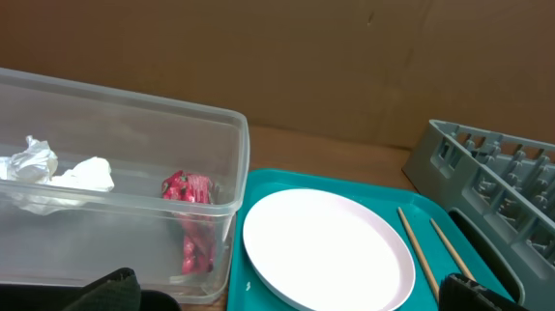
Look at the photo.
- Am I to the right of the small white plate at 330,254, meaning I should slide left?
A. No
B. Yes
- A.
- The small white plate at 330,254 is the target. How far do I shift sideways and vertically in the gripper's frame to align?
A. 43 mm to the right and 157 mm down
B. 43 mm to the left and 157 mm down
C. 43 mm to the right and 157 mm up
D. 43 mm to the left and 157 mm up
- A.
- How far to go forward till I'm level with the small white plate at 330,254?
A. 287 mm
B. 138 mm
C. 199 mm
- C.
